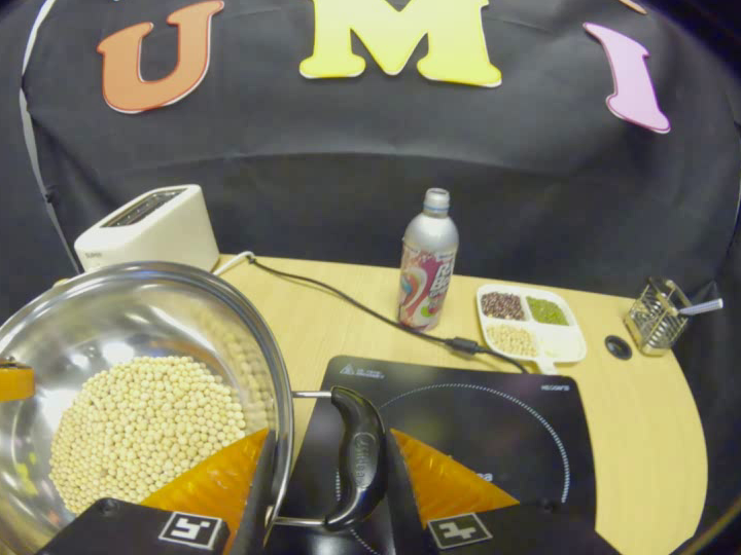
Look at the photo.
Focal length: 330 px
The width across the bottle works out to 6.4 cm.
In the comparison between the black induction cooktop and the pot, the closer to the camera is the pot.
